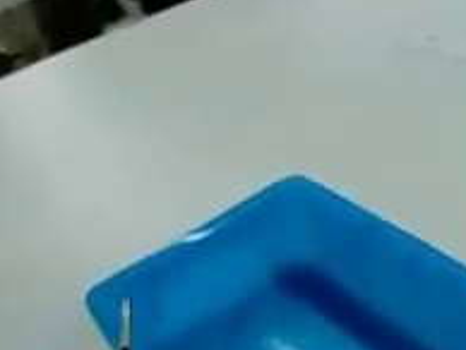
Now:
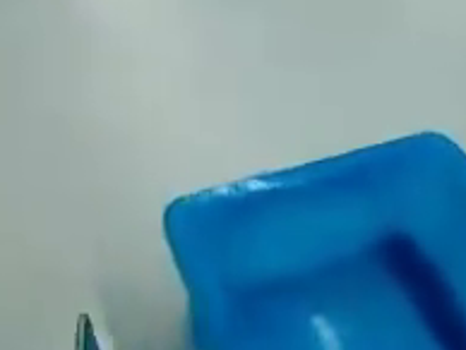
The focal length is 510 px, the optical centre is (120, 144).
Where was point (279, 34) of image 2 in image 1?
[173, 128]
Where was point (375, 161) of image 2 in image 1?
[246, 212]
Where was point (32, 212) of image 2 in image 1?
out of view
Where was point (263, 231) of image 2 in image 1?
[170, 290]
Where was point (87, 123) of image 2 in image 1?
[26, 247]
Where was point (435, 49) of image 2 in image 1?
[312, 95]
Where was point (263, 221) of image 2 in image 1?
[167, 283]
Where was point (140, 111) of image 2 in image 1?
[67, 226]
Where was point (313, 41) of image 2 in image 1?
[203, 125]
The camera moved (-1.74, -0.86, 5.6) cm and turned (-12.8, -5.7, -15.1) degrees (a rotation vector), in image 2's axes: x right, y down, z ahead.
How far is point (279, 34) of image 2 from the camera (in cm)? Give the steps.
In image 1: (173, 128)
Lens distortion: too large to triangulate
Depth ≈ 37.1 cm
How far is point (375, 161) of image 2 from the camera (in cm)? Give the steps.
In image 1: (246, 212)
Lens distortion: too large to triangulate
Depth ≈ 17.5 cm
